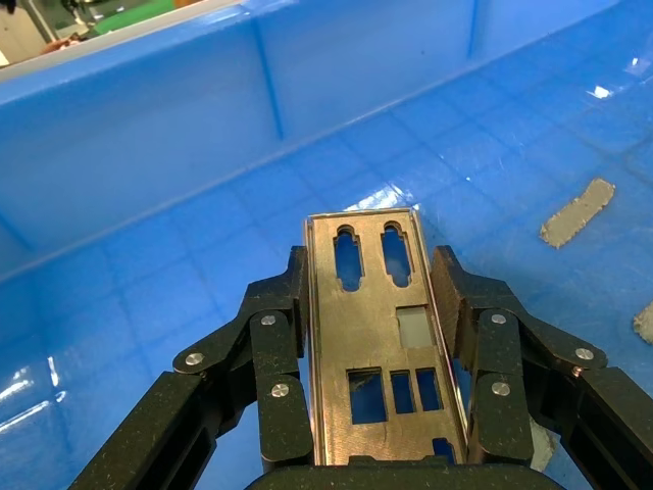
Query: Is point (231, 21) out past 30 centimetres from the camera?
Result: nope
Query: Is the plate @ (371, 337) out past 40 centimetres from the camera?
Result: nope
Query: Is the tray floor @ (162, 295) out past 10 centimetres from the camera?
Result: yep
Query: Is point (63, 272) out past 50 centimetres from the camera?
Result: nope
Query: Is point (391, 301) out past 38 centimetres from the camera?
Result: nope
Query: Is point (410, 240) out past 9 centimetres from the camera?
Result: yep
